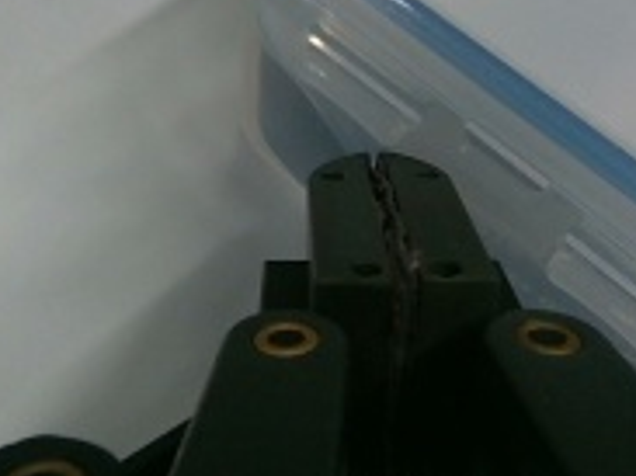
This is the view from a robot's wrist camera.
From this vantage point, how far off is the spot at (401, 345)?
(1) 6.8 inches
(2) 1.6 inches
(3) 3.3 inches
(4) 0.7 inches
(3)
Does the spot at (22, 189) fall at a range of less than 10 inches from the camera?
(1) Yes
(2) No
(1)
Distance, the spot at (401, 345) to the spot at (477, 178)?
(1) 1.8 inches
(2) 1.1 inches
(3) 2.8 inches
(1)
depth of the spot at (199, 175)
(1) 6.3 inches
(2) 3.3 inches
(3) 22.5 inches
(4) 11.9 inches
(1)
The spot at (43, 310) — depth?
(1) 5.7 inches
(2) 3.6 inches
(1)
